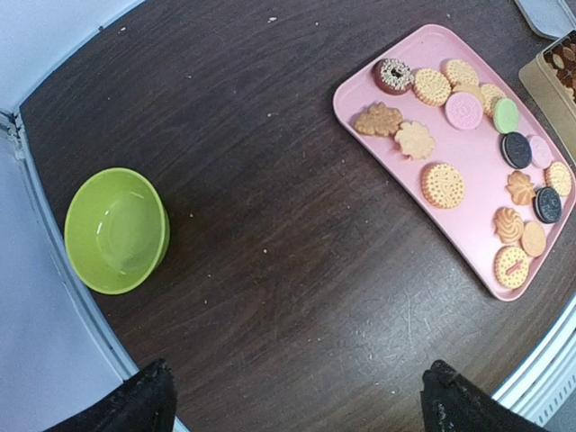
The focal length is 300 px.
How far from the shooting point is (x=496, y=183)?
0.969 ft

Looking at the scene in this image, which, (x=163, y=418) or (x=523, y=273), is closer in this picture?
(x=163, y=418)

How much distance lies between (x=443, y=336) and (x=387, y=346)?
0.063 m

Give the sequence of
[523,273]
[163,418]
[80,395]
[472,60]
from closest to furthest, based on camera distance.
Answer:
[163,418] → [80,395] → [523,273] → [472,60]

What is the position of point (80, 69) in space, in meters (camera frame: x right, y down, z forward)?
(-0.301, -0.217, 0.311)

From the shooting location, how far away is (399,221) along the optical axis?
29.2 centimetres

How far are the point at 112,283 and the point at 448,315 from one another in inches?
13.15

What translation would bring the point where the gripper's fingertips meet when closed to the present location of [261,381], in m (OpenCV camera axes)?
(-0.036, 0.101, 0.179)

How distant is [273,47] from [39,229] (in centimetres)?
37.7

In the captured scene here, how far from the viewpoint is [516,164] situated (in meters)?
0.288

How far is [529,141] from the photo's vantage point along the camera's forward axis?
0.294 m

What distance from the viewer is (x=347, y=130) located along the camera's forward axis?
29.5 centimetres

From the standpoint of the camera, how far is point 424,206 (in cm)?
28.3

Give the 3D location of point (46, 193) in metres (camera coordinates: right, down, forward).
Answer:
(-0.314, -0.041, 0.291)

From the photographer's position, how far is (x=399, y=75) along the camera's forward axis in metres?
0.291

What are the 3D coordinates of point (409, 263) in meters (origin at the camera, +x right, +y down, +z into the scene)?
(0.113, 0.038, 0.287)

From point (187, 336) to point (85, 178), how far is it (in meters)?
0.215

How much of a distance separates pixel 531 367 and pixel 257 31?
539 millimetres

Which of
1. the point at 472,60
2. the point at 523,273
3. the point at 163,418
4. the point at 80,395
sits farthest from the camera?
the point at 472,60

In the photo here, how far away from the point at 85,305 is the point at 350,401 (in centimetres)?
31.9

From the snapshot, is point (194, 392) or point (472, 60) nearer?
point (194, 392)

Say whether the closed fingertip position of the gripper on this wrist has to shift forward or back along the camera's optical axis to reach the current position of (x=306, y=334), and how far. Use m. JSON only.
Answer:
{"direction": "forward", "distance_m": 0.185}

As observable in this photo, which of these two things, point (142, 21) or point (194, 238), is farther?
point (142, 21)

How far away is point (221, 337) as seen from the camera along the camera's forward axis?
277mm

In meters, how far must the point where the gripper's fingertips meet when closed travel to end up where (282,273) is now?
0.192

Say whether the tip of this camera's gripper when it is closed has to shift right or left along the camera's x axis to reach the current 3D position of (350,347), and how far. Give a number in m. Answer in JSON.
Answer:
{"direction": "right", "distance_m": 0.052}

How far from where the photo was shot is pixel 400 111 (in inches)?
11.84
